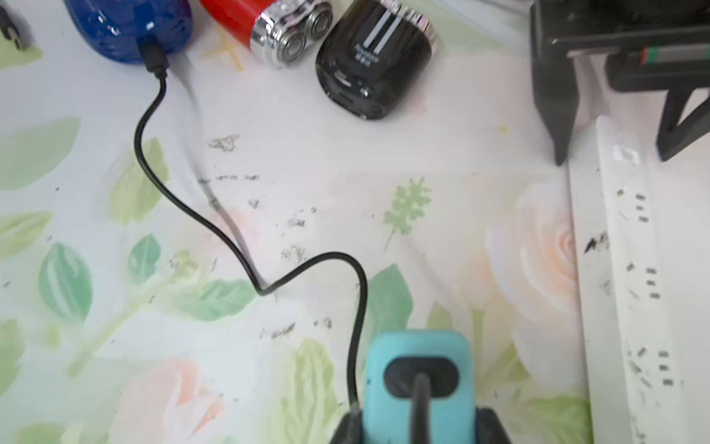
range to pixel (127, 141) (inches) ... 8.8
pixel (69, 258) distance from viewpoint (inches) ... 8.2
pixel (127, 141) → pixel (385, 53) length (inches) ... 5.6
farther target (pixel (319, 342), pixel (474, 41)) ... pixel (474, 41)
pixel (345, 387) distance from lens (inches) ... 7.8
